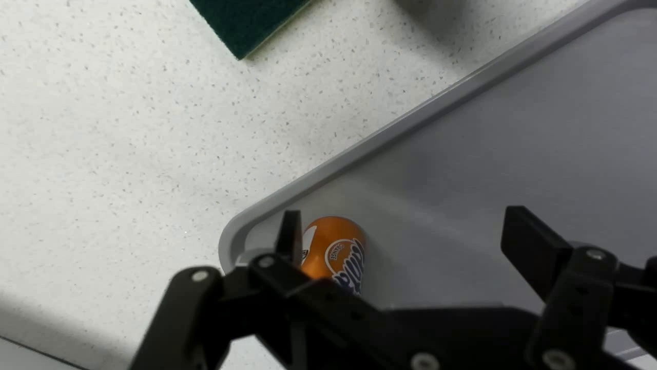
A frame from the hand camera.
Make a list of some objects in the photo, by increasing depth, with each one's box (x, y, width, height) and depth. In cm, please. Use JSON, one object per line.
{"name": "gray plastic tray", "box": [219, 0, 438, 312], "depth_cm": 27.3}
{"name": "orange soda can", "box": [301, 216, 64, 79], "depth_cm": 28.3}

